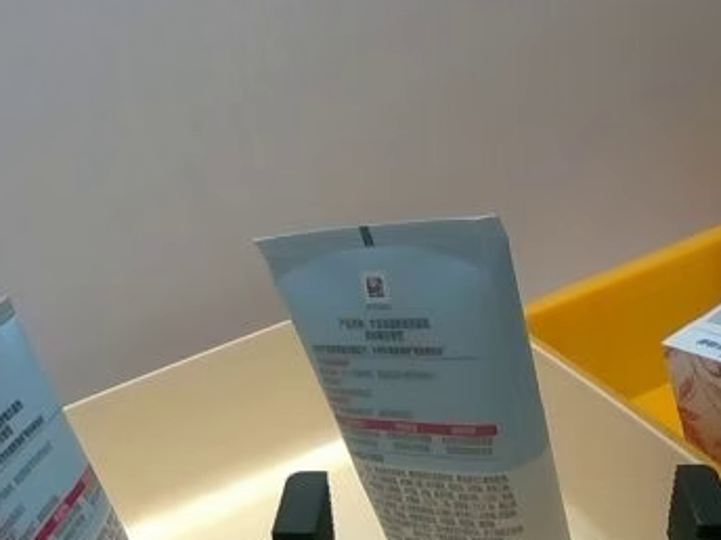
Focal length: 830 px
What's the depth to point (332,446) in millimeters?
467
I need the actual distance from point (332,446) to point (606,237), not the on-screen one. Give it in millimeters.
221
Estimate depth: point (277,325). Give it in millimeters.
458
Say which is nearer to the lens: point (445,532) or point (606,237).
point (445,532)
What is the distance between the camera and point (235,47) in millimeters?
449
What's the depth to point (191,482) in millimeters?
456
